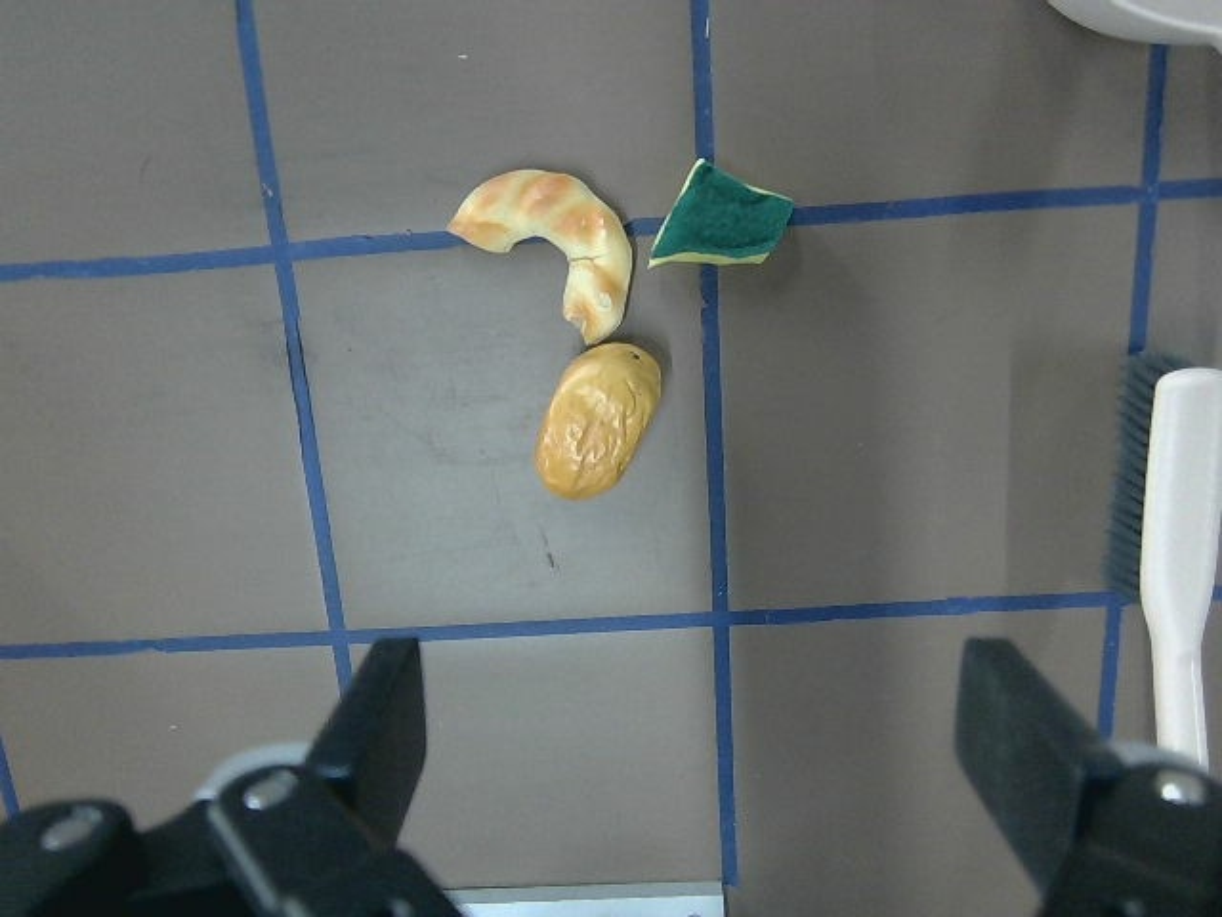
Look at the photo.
width of the potato (m): 0.05
true length of the potato (m): 0.09
the potato depth from viewpoint (m): 0.46
